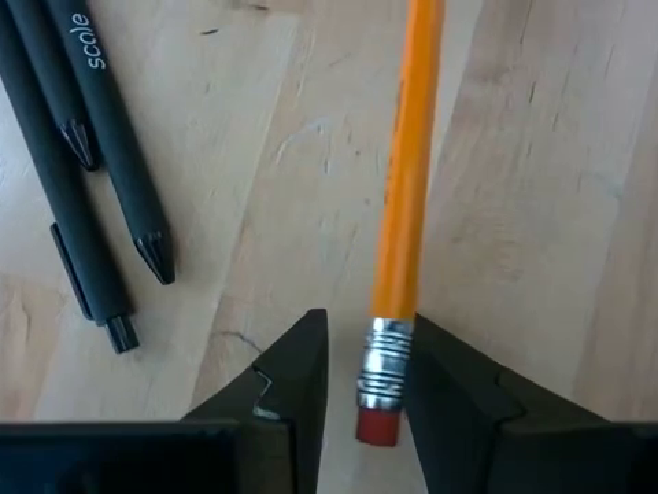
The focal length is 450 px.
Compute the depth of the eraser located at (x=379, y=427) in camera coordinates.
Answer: 8.1cm.
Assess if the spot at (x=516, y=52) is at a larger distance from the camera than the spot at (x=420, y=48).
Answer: Yep.
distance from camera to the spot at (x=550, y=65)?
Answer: 11.4cm.
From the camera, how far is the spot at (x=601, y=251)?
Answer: 10.9cm.
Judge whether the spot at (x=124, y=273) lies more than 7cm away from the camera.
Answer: Yep.
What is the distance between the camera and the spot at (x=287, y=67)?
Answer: 12.3cm.
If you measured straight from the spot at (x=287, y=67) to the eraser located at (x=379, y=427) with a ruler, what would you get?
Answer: 9.5cm.
